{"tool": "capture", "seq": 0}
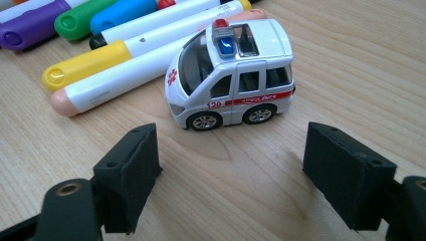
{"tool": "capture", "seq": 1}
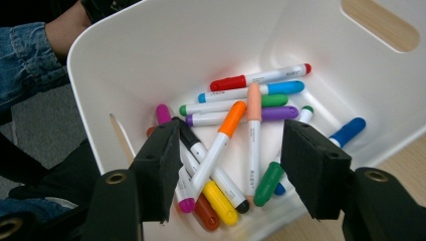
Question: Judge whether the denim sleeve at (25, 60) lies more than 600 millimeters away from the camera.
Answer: No

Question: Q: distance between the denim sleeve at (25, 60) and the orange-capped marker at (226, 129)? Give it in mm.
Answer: 260 millimeters

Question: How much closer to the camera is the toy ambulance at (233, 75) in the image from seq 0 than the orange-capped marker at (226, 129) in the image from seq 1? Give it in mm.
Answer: 165 millimeters

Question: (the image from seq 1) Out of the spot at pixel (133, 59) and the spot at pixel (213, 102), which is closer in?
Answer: The spot at pixel (133, 59)

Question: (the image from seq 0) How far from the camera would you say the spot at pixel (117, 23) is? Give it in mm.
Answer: 142 millimeters

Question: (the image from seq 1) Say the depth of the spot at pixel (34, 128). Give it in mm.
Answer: 1001 millimeters

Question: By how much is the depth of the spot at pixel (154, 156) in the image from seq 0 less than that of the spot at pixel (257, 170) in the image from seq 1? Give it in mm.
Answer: 152 millimeters

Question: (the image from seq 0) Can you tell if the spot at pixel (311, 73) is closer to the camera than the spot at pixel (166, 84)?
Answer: No

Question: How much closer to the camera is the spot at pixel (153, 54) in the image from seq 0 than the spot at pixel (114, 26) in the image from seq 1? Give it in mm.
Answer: 48 millimeters

